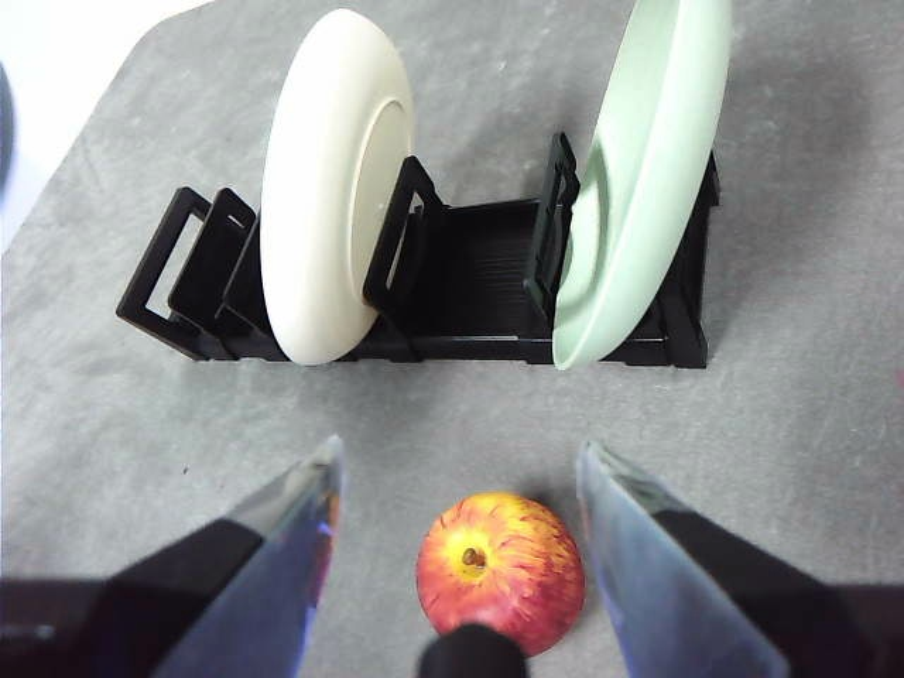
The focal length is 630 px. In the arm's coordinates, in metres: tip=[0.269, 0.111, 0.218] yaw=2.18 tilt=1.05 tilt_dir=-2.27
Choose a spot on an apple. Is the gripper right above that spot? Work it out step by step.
Apple: pixel (500, 568)
Going straight down, the gripper lands at: (647, 639)
Offset right in the image ≈ -0.045 m
Offset up in the image ≈ 0.019 m
Image right, in the arm's axes = (cos(yaw), sin(yaw)) = (cos(2.18), sin(2.18)) = (-0.572, 0.820)
Image up, in the arm's axes = (-sin(yaw), cos(yaw)) = (-0.820, -0.572)
Move = offset right × image right + offset up × image up = -0.045 × (-0.572, 0.820) + 0.019 × (-0.820, -0.572) = (0.010, -0.048) m
New position = tip + move = (0.269, 0.111) + (0.010, -0.048) = (0.279, 0.063) m
Distance to move = √(0.010² + (-0.048)²) = 0.049 m
Lined up (within 0.02 m)? 0.049 ≥ 0.02, so no
